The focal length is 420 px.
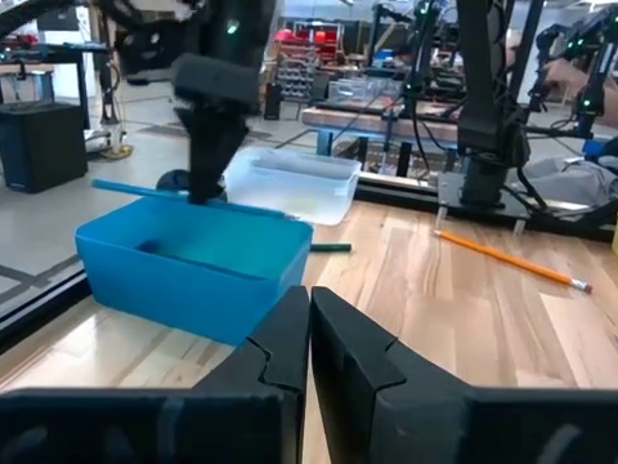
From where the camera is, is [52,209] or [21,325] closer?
[21,325]

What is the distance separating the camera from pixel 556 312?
16.88 inches

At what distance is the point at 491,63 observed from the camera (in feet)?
1.817

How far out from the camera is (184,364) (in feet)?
1.003

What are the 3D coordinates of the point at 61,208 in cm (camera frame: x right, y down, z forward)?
(-167.1, -16.1, 267.7)

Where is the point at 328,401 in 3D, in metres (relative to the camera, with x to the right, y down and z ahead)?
(0.004, 0.033, 0.082)

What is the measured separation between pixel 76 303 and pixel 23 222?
2.586 m

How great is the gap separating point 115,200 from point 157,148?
1.351m

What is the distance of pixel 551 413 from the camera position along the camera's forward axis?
0.037 meters

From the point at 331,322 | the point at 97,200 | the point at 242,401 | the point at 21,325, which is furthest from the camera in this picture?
the point at 97,200

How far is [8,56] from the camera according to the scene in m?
3.232

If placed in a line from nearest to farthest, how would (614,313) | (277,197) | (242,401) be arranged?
(242,401)
(614,313)
(277,197)

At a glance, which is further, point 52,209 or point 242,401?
point 52,209

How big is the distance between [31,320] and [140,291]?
8.8cm

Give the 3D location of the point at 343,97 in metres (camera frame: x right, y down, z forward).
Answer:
(0.149, -0.606, 1.901)

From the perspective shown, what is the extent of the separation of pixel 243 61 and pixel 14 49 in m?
4.083

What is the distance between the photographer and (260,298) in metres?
0.304

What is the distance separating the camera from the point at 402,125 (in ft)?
5.333

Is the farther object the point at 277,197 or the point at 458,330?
the point at 277,197

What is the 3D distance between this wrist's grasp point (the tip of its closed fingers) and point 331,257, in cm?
38.3

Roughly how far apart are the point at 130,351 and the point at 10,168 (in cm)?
327.1

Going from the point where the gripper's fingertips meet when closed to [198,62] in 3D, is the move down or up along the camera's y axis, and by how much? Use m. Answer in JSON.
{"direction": "up", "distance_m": 0.146}

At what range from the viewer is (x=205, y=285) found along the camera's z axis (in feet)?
1.018

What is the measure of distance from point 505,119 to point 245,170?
36.5 cm

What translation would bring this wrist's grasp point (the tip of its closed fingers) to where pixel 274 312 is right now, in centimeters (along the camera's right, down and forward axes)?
(-0.9, -0.3, -2.4)

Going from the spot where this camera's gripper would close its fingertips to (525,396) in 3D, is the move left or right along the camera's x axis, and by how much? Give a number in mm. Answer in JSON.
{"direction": "right", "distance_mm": 17}

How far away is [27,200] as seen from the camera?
8.978 ft
